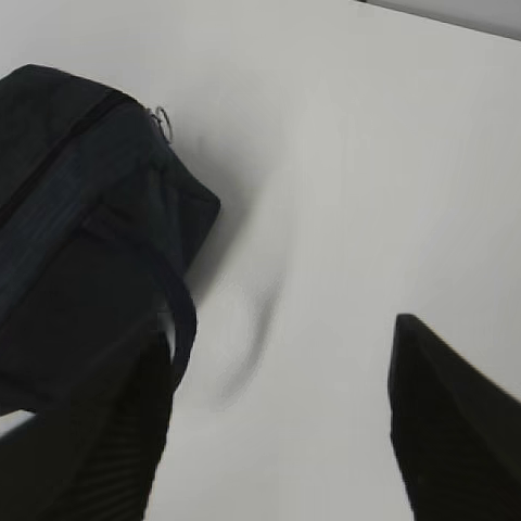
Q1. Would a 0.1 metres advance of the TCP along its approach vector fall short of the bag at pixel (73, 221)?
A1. yes

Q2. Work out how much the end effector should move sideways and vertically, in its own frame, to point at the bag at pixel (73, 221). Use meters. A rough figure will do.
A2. left: 0.11, then down: 0.04

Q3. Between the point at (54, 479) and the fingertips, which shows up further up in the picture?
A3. the fingertips

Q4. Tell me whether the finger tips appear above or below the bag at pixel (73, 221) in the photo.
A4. below

